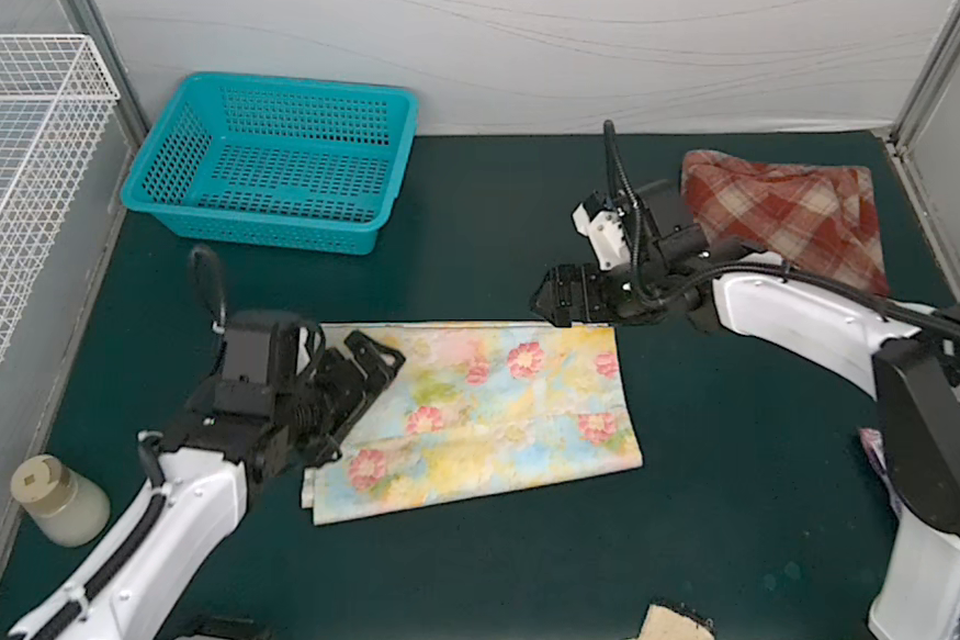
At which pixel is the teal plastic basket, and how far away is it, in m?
(268, 163), 1.205 m
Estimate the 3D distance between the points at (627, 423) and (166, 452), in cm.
52.1
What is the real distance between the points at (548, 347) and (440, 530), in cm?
24.5
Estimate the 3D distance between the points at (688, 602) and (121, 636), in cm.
56.1
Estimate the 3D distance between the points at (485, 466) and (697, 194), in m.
0.48
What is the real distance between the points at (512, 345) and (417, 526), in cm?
24.0
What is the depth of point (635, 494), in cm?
88.8
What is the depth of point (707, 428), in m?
0.92
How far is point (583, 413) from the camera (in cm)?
93.1
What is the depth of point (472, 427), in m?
0.91
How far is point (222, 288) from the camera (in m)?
0.68
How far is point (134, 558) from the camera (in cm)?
49.0
